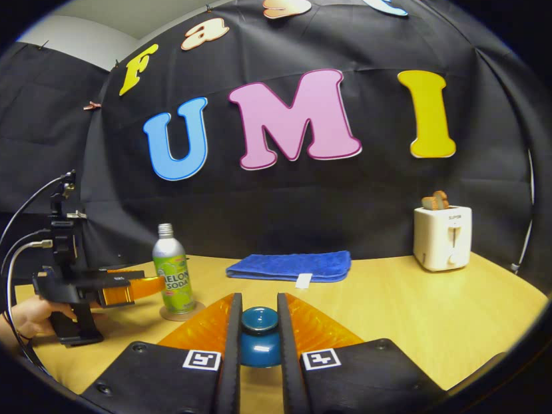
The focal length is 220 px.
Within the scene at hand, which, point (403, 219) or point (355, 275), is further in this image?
point (403, 219)

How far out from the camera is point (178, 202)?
2.665 feet

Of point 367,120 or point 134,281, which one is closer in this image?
point 134,281

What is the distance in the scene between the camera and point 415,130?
1.535ft

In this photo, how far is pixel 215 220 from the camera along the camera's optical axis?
30.50 inches

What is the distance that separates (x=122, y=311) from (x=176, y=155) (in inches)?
26.69

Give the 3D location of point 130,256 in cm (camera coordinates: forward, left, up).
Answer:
(95.0, 78.5, -31.5)

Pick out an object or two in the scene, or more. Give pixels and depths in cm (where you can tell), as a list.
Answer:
- bottle (174, 270): 34.1 cm
- folded blue towel (291, 266): 59.8 cm
- white toaster (442, 237)
- wooden table (431, 317)
- blue teacup lid (259, 338): 9.7 cm

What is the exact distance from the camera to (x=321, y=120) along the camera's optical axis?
57.0 centimetres

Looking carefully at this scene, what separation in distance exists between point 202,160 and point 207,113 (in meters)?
0.206

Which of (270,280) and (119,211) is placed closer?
(270,280)

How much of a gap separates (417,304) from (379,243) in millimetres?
338

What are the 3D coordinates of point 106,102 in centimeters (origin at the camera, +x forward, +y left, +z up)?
(95.4, 115.0, 82.0)

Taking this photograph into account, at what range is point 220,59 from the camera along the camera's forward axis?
2.148 ft

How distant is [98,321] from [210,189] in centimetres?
61.1

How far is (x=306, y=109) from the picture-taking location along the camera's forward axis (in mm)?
577

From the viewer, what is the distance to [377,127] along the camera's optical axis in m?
0.515

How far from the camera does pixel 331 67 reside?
0.524m
